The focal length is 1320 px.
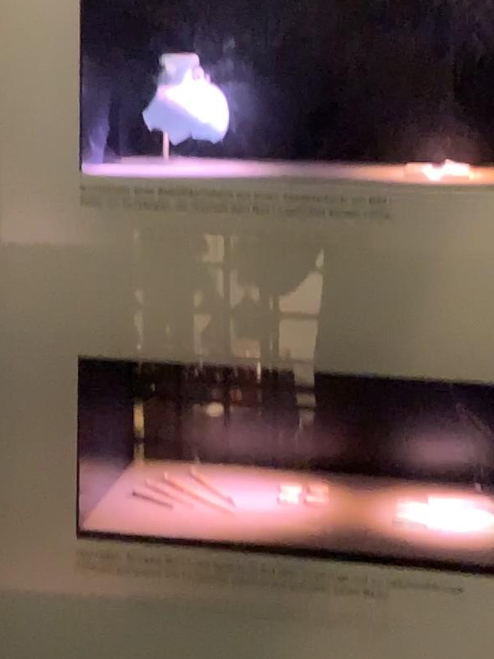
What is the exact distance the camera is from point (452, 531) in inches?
44.4

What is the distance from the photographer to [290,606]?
3.57 ft

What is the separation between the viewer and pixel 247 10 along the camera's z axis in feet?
3.25

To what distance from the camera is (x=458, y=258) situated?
101 centimetres

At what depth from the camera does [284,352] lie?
1042mm

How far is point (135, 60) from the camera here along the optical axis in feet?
3.88

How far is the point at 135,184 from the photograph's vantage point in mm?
1023

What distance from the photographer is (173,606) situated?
3.62ft
